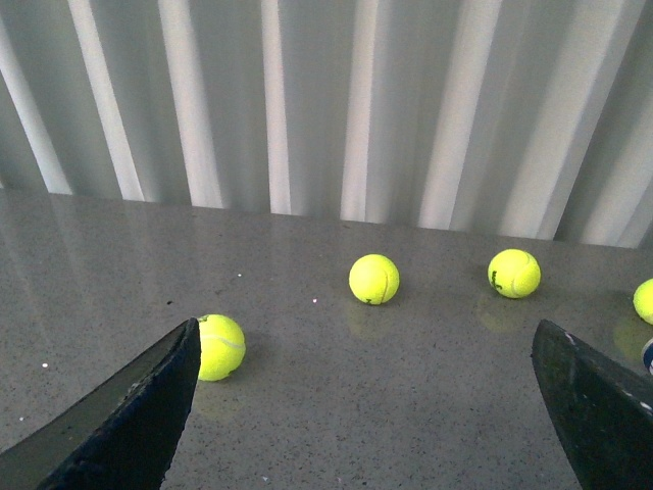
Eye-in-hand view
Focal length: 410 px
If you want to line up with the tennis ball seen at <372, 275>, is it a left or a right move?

right

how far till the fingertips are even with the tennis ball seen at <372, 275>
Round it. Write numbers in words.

fourteen inches

